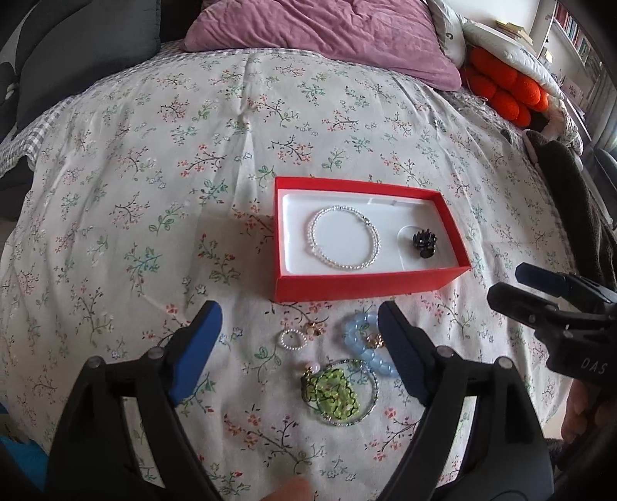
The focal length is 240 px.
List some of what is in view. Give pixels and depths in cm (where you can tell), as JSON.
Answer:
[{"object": "orange knitted cushion", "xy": [505, 90]}, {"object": "silver bead bracelet", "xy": [344, 242]}, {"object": "purple pillow", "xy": [319, 34]}, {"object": "small pearl ring", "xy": [291, 339]}, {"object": "red box", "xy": [385, 287], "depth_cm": 19.0}, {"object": "blue bead bracelet", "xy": [359, 342]}]

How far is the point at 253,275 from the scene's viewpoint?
208 millimetres

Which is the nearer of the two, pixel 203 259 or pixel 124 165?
pixel 203 259

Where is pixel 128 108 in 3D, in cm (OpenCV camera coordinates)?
(-30.2, -23.9, 29.2)

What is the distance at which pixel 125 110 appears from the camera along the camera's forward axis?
29.2cm

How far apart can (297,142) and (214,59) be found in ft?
0.954

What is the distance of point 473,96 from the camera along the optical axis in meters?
0.515

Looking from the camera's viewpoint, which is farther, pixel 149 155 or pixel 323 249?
pixel 149 155

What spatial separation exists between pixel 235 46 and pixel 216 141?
0.387 meters

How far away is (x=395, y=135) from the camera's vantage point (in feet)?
1.116

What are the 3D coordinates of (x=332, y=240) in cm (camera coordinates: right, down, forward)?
(2.8, -0.2, 19.8)

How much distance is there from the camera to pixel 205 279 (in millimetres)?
194

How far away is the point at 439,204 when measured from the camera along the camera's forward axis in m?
0.223

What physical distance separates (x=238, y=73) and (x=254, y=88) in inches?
2.45

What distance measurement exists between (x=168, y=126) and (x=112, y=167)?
0.106 metres

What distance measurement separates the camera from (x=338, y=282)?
0.549 ft

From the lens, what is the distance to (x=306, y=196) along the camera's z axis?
8.25 inches

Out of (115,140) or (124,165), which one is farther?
(115,140)
